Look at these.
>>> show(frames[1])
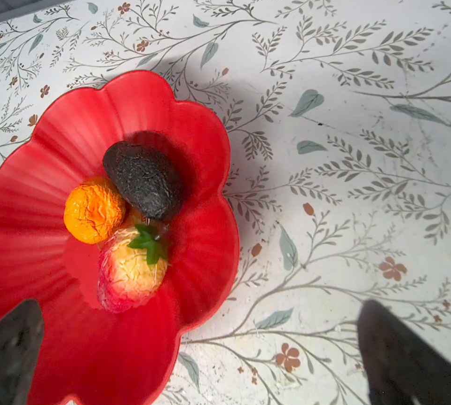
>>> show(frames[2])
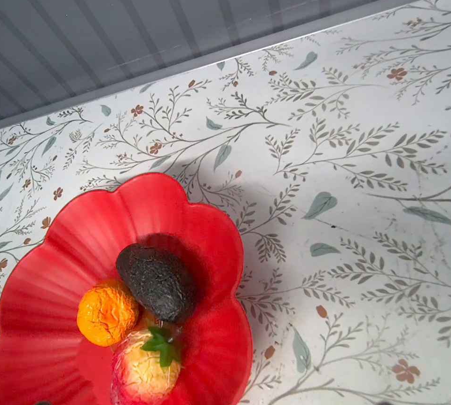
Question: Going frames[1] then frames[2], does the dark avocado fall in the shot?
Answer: Yes.

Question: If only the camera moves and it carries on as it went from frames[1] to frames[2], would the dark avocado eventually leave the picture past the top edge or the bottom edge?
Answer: The bottom edge.

